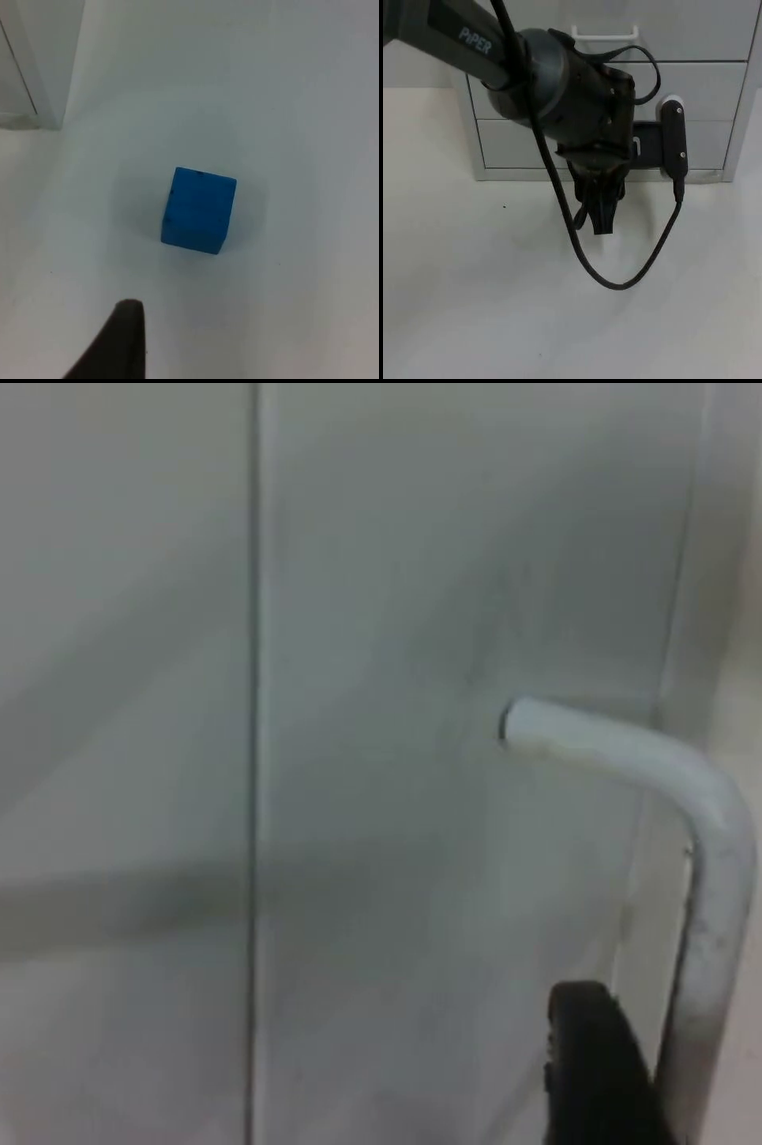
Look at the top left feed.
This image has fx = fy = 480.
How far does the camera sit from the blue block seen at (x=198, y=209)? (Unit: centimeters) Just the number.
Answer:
37.0
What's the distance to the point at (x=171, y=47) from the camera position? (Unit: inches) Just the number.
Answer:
19.9
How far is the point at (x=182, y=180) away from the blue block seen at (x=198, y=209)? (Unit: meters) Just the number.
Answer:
0.027
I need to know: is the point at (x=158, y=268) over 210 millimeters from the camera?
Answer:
yes
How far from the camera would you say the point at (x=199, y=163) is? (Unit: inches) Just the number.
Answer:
17.6
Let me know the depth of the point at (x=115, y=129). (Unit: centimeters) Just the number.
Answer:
45.6
